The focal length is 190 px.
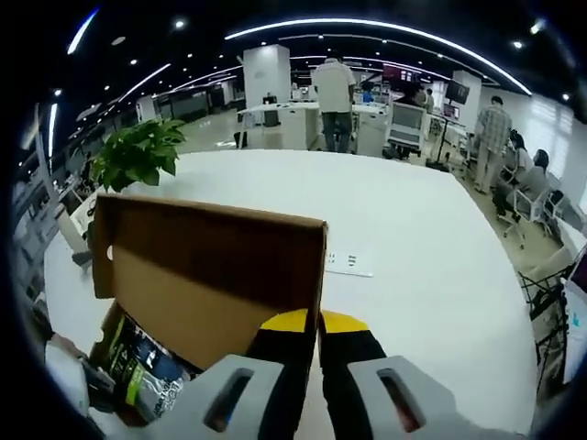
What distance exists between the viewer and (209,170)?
0.707 meters

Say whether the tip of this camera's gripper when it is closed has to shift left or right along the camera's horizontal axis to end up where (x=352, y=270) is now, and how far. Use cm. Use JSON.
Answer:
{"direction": "right", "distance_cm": 6.8}

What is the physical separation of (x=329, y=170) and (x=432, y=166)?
300.3 centimetres

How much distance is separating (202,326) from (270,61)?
5674mm

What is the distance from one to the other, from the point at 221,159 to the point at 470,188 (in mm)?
3422

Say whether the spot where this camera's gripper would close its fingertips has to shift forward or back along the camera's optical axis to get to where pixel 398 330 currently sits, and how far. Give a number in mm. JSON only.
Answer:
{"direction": "forward", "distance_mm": 117}

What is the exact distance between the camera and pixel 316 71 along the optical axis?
1.816 metres

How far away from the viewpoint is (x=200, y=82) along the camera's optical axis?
424.0 cm

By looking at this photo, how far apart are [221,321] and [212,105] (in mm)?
6987

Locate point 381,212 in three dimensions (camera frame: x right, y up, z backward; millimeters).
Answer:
(185, 30, -474)

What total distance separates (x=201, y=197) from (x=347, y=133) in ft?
7.838

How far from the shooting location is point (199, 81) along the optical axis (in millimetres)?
4203

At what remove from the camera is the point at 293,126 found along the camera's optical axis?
2.732 metres

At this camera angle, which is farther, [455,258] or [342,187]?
[342,187]

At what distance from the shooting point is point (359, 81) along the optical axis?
173.66 inches

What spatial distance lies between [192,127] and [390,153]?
543.4cm

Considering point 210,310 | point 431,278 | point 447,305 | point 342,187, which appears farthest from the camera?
point 342,187

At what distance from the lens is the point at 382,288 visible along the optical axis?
1.011 feet

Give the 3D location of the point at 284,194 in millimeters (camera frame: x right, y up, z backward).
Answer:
(-68, 81, -536)

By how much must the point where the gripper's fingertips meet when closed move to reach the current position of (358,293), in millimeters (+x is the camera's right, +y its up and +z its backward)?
(71, -62, -174)

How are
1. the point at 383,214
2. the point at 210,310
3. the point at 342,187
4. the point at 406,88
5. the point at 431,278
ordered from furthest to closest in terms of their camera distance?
the point at 406,88, the point at 342,187, the point at 383,214, the point at 431,278, the point at 210,310

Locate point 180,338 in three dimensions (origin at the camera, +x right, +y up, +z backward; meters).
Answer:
(-0.119, -0.107, -0.125)

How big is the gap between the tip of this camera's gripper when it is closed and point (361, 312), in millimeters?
185

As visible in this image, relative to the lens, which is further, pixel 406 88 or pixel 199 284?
pixel 406 88

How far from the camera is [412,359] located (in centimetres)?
20.3

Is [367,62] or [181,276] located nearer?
[181,276]

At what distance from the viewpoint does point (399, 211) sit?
0.479m
